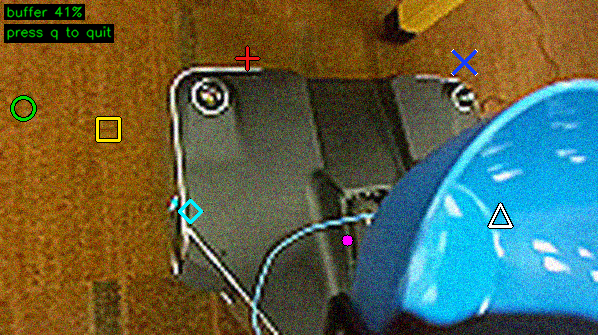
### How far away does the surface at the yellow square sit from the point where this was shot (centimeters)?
70.5 cm

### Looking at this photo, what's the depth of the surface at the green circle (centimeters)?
65.7 cm

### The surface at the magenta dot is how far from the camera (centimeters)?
47.1 cm

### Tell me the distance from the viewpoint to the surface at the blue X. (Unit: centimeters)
116.5 cm

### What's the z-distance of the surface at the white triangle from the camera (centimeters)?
17.7 cm

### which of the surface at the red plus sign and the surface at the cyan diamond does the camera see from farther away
The surface at the red plus sign

